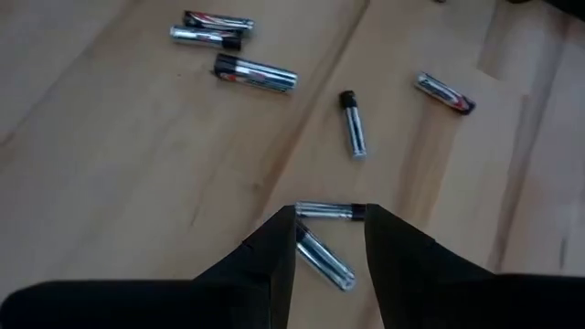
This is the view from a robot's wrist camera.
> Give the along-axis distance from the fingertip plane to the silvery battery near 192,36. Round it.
Approx. 0.10 metres.
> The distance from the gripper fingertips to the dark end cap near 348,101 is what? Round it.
Approx. 0.10 metres.
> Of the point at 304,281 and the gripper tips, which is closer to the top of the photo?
The gripper tips.
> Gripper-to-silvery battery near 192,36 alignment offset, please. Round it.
Left: 0.07 metres, up: 0.07 metres.
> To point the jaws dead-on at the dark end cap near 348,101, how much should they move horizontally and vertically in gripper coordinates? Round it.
Right: 0.02 metres, up: 0.03 metres.
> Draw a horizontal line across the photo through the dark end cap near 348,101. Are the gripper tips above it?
No.
